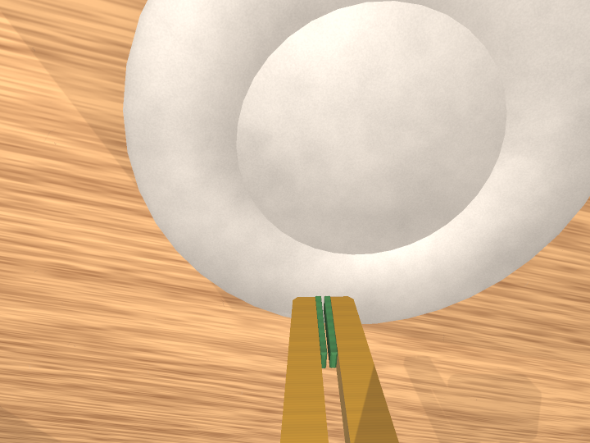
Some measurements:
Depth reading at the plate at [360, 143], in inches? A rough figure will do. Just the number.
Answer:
8
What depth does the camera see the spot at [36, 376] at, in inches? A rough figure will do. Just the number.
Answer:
12
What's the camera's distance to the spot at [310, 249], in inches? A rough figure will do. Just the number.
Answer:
9
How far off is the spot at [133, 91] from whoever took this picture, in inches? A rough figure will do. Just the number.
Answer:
7
